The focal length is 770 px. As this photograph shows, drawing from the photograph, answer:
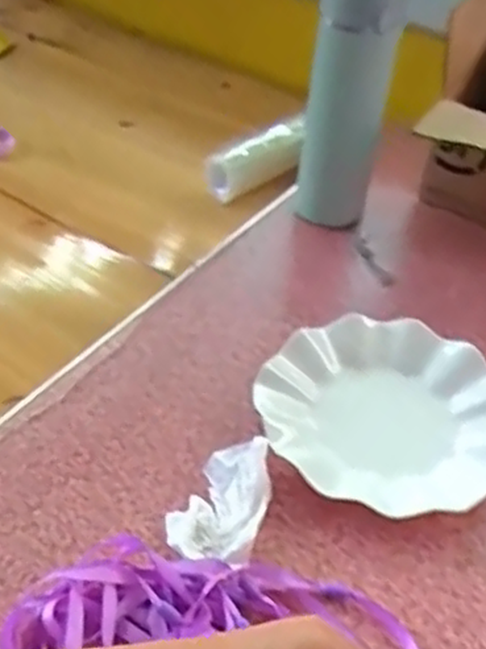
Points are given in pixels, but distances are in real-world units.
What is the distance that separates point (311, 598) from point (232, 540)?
62mm

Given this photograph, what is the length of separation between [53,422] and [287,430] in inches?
6.85

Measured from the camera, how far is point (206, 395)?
0.586 meters

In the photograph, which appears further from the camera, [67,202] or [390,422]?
[67,202]

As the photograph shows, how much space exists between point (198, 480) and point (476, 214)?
0.407 m

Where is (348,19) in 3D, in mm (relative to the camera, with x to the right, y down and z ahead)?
(78, -229, 626)

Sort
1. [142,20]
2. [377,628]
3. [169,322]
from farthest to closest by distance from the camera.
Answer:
[142,20], [169,322], [377,628]

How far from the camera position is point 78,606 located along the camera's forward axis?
1.415 ft

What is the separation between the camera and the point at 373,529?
512mm

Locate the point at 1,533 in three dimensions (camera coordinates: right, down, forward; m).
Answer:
(-0.161, 0.139, 0.493)

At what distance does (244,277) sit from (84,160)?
13.40 inches

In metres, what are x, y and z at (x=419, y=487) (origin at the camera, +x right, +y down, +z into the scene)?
(0.122, 0.113, 0.536)

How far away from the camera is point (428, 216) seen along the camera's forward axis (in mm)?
790

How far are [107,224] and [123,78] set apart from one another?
169mm

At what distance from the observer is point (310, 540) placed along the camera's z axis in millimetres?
506

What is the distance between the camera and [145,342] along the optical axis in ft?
2.063

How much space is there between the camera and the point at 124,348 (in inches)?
24.47

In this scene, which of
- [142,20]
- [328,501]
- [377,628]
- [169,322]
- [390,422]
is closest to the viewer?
[377,628]

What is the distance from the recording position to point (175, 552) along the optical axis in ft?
1.591

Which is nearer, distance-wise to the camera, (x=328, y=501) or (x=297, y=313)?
(x=328, y=501)

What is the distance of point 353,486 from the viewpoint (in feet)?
1.722

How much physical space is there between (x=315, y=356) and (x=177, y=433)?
0.416ft

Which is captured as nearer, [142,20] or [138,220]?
[138,220]
